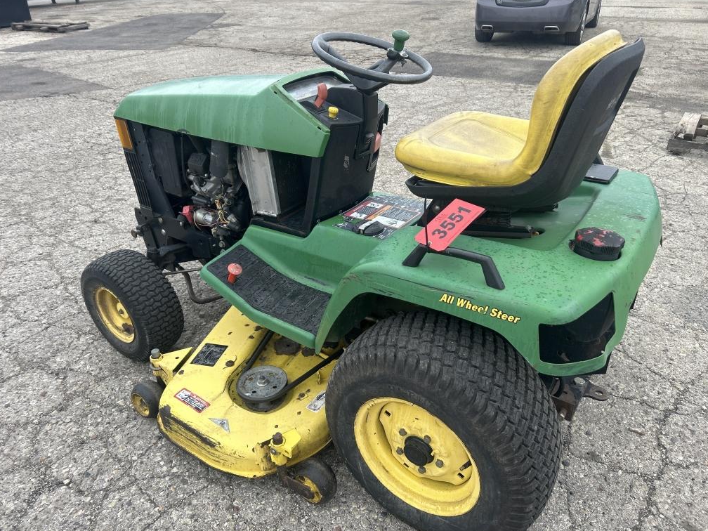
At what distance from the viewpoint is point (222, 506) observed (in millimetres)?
1954

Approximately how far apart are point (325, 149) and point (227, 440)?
1164 millimetres

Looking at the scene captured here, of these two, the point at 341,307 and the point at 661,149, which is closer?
the point at 341,307

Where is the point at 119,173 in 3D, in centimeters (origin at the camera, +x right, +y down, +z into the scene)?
(-209, -82, 486)

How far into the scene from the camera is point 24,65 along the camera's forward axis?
29.0ft

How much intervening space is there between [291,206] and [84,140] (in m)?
4.18

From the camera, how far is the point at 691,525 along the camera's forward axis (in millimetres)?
1861

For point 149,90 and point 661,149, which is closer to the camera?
point 149,90

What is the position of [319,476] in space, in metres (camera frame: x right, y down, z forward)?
(-0.12, 0.73, 1.89)

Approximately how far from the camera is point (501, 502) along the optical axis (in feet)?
5.12

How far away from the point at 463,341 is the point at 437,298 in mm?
156

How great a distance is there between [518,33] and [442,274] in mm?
9825

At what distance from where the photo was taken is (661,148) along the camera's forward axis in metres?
4.98

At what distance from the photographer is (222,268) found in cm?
239

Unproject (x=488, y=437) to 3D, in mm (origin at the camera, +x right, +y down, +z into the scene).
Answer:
(368, 472, 1488)

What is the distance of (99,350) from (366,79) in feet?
6.17

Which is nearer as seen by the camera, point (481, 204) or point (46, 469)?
point (481, 204)

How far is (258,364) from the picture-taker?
231 centimetres

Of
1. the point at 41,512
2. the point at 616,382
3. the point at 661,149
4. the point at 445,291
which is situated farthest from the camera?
the point at 661,149

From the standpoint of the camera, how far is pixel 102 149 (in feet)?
17.8

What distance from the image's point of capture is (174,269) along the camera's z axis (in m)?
2.93

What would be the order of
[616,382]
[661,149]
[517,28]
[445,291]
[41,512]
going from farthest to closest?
[517,28]
[661,149]
[616,382]
[41,512]
[445,291]

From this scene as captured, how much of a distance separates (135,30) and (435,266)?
40.1 feet
